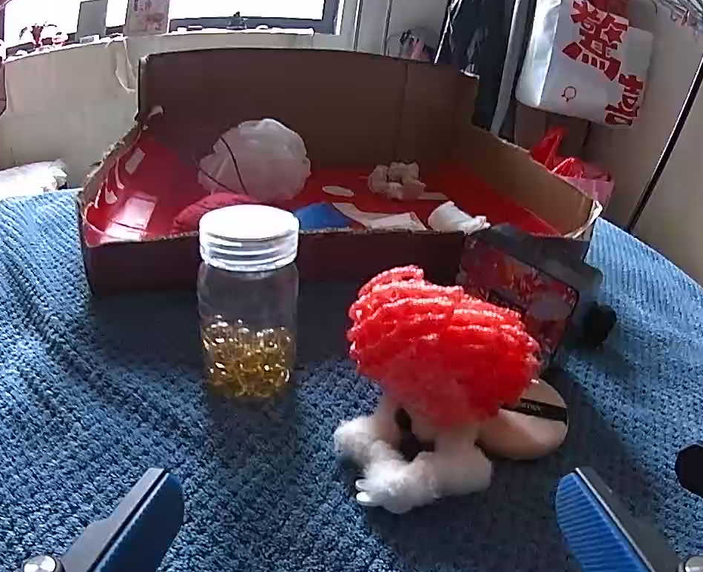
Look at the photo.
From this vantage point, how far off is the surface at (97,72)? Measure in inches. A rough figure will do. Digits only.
61
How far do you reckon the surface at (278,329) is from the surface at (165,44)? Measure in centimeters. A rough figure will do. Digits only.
188
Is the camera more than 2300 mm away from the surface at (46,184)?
Nope
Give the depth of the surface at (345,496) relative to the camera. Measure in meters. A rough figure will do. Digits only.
0.16
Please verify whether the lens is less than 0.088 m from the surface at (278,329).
Nope
